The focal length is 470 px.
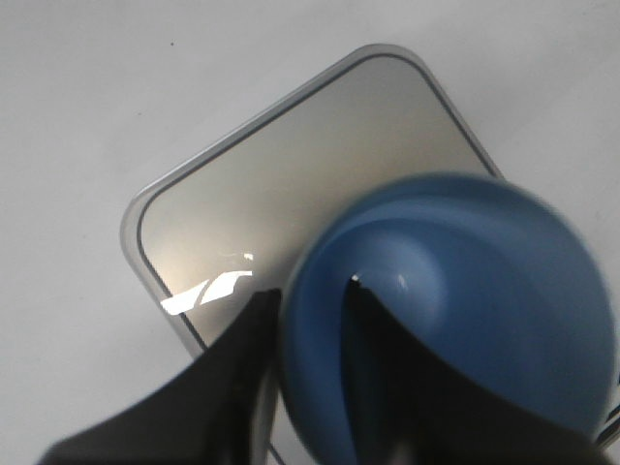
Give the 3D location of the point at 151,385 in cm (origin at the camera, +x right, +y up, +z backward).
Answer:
(-7.0, -7.7, -21.2)

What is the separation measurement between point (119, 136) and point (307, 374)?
0.465ft

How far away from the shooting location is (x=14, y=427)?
0.207 m

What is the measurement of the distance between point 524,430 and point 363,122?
14.2 cm

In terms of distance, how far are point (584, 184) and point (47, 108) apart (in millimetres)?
256

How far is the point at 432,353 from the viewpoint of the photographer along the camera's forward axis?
9.0 centimetres

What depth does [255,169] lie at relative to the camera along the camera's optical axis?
0.608 ft

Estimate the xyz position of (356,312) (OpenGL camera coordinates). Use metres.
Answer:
(0.010, -0.024, -0.110)

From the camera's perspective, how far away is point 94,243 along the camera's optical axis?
0.215 metres

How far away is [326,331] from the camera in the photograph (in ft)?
0.535

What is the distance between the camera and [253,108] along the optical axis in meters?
0.223

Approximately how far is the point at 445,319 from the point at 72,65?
198 mm

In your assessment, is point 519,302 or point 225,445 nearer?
point 225,445

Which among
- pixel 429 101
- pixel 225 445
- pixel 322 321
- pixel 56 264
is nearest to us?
pixel 225 445

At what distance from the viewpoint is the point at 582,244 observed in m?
0.211

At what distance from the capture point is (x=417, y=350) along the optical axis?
3.57 inches

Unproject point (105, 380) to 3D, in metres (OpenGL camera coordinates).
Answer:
(-0.091, -0.075, -0.211)

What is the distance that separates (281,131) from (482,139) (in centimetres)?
10.5

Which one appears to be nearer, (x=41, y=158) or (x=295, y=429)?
(x=295, y=429)

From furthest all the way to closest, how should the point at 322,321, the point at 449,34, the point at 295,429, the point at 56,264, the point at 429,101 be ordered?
1. the point at 449,34
2. the point at 56,264
3. the point at 429,101
4. the point at 322,321
5. the point at 295,429

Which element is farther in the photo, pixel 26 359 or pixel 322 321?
pixel 26 359

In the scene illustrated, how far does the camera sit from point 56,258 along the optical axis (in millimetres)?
214

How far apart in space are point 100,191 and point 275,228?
8.9 centimetres
